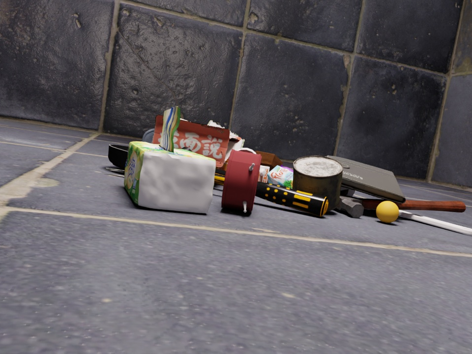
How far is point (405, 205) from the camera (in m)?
0.904
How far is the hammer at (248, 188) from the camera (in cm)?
81.0
